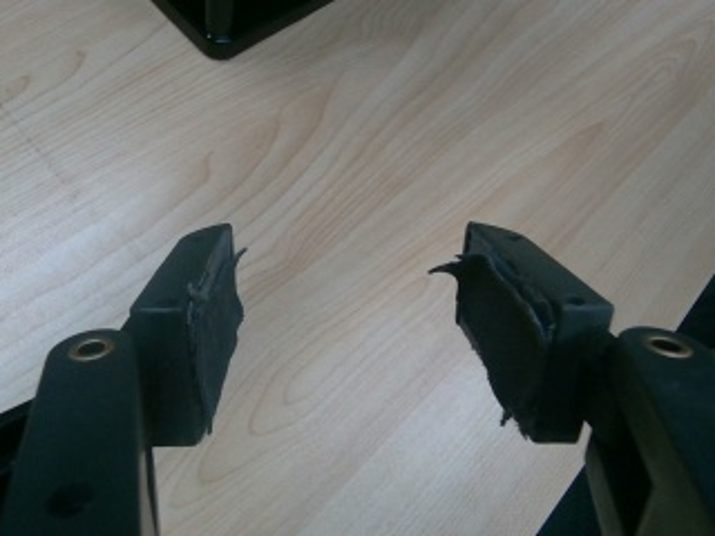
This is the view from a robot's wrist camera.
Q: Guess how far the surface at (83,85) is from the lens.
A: 0.257 metres
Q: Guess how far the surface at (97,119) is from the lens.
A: 0.253 metres
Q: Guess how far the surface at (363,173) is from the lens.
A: 0.289 metres
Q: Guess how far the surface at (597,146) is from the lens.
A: 0.354 metres
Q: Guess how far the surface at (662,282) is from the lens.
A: 0.329 metres
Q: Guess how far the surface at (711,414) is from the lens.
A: 0.061 metres
